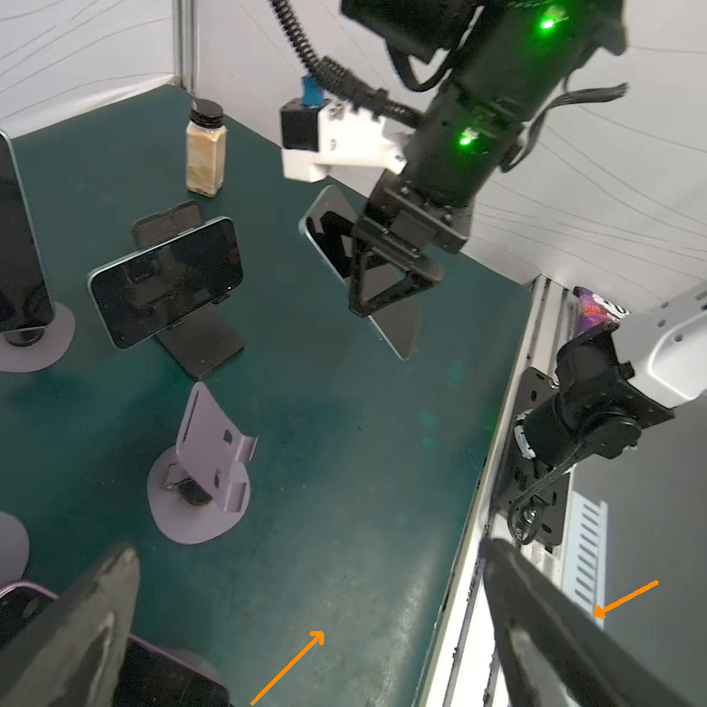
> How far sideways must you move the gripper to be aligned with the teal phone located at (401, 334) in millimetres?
86 to the right
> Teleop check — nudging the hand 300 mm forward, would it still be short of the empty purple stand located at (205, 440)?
No.
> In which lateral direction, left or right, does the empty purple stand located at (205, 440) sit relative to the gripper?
left
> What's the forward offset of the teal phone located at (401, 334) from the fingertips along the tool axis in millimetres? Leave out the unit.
248
